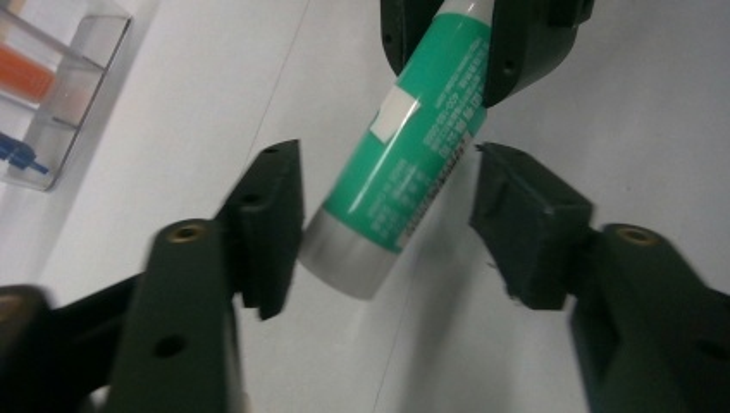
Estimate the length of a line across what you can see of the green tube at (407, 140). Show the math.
Physical size ≈ 2.3 cm
Opposite edges: (374, 120), (454, 169)
Apparent size = √((454 − 374)² + (169 − 120)²) = 94 px
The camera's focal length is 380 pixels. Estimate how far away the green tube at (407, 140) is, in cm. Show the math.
Depth = focal length × physical size / apparent size = 380 × 2.3 / 94 = 9.3 cm
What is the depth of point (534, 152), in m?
0.127
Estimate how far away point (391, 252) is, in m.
0.094
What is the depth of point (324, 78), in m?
0.170
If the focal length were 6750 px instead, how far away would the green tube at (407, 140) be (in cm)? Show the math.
Depth = focal length × physical size / apparent size = 6750 × 2.3 / 94 = 165.2 cm
